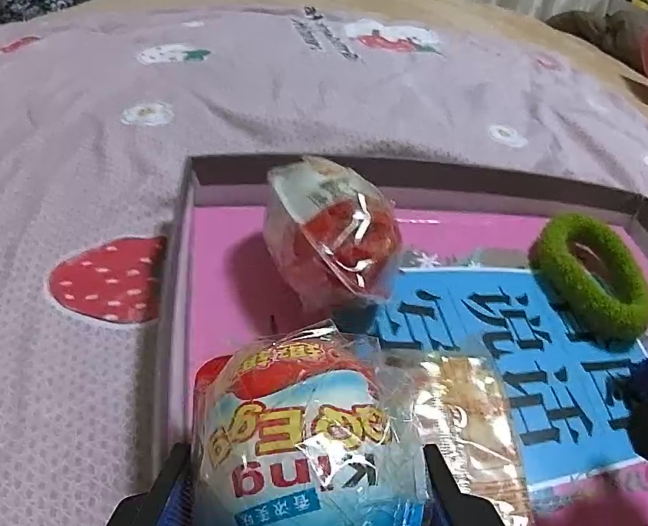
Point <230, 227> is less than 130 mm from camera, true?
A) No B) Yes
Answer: A
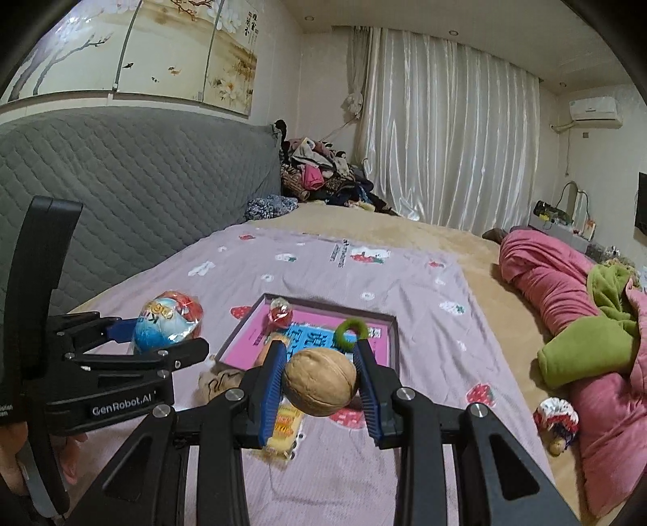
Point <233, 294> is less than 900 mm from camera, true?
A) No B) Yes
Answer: B
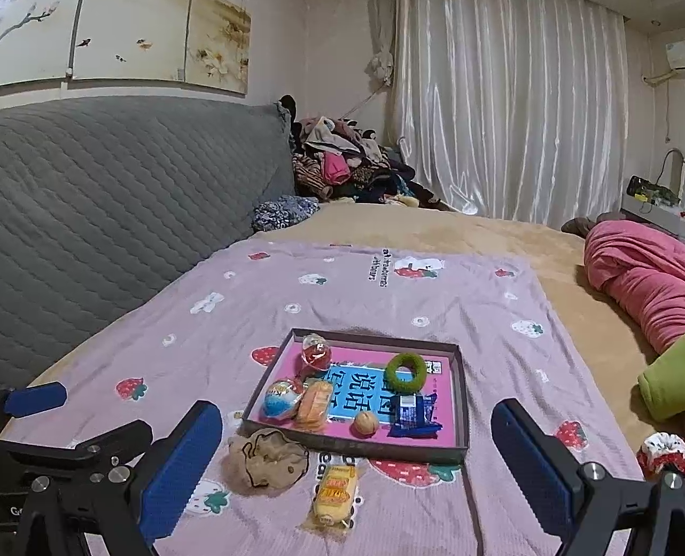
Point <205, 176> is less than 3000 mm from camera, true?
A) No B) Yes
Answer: B
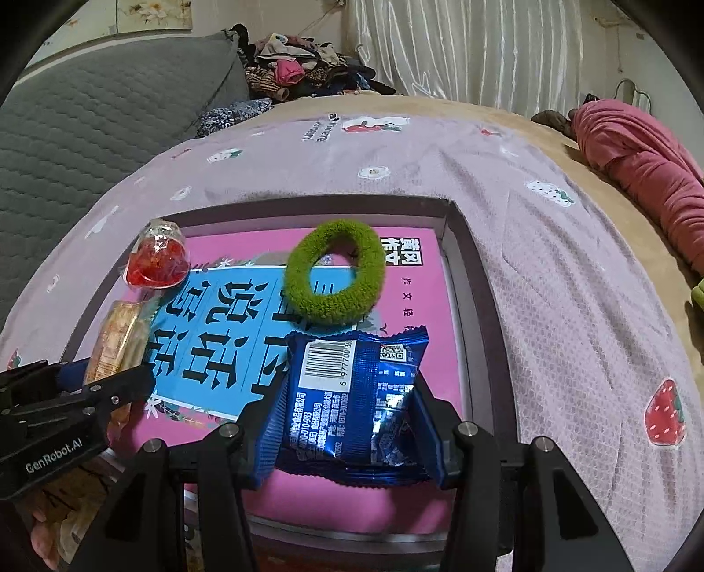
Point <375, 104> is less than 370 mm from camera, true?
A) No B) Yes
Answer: A
